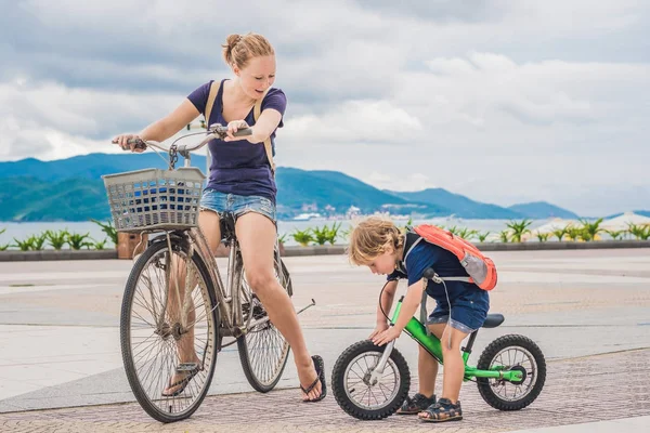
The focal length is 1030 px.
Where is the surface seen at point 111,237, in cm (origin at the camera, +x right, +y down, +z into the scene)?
(-572, 57, 2758)

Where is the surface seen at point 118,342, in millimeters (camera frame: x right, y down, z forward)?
(-1608, 983, 8031)

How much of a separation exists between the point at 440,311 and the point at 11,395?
2388mm

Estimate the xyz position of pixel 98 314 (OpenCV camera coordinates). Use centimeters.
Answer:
(-230, 99, 1043)

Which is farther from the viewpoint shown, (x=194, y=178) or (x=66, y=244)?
(x=66, y=244)

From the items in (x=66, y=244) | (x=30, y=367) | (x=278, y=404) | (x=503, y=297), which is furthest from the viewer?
(x=66, y=244)

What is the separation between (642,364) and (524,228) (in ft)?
88.4

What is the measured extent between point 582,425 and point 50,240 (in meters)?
24.3

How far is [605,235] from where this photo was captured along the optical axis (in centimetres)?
3819

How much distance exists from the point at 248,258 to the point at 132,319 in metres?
0.77

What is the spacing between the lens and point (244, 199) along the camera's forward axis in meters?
5.32

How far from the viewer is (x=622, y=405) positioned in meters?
5.34

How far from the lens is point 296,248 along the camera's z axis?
28.6 metres

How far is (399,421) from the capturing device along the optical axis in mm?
5055

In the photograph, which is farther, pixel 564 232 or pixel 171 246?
pixel 564 232

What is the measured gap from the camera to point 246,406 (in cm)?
541

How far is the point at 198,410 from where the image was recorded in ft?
17.4

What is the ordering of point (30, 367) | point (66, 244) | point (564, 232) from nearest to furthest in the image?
point (30, 367), point (66, 244), point (564, 232)

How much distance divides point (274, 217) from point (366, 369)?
0.93 metres

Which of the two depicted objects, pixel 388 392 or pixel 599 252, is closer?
pixel 388 392

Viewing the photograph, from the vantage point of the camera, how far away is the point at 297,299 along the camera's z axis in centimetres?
1277

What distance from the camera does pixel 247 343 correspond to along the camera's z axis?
5742mm

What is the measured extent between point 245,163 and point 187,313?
85cm
